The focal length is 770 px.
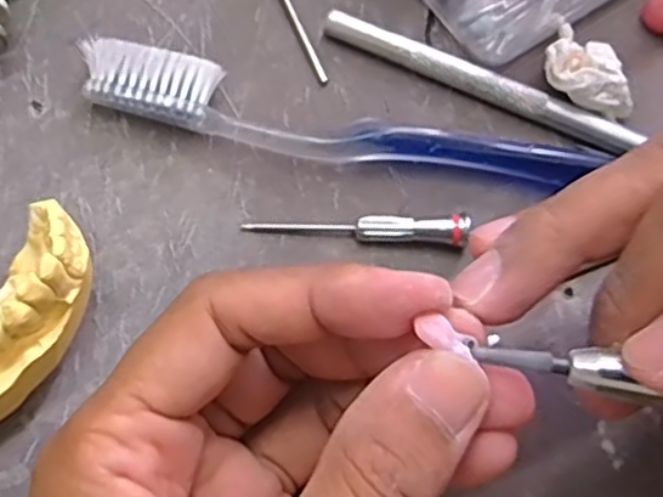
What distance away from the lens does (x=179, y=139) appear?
0.214 meters

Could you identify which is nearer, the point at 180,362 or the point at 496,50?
the point at 180,362

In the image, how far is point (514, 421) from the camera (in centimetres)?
14.7

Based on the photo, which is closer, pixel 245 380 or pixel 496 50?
pixel 245 380

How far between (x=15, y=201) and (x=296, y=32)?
0.314 ft

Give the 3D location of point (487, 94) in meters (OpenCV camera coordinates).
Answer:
(0.044, -0.045, 0.226)

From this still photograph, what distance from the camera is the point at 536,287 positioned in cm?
14.9

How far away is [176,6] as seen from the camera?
22.7 centimetres

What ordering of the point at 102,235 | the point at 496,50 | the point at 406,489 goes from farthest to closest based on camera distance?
the point at 496,50
the point at 102,235
the point at 406,489

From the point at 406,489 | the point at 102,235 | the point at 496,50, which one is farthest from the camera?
the point at 496,50

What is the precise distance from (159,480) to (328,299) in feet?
0.155

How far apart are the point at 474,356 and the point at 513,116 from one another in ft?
0.344

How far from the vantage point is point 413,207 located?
0.218 meters

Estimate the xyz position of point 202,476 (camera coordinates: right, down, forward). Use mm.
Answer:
(-27, 47, 162)

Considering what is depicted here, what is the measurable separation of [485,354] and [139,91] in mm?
117

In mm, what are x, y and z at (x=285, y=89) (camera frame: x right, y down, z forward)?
(-13, -47, 223)

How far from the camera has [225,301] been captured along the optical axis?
14.7 centimetres

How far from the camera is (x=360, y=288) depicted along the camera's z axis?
0.466ft

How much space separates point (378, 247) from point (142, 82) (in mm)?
79

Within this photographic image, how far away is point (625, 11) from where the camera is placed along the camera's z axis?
0.803 feet

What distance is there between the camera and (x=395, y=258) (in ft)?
0.700

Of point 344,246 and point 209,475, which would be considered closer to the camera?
point 209,475
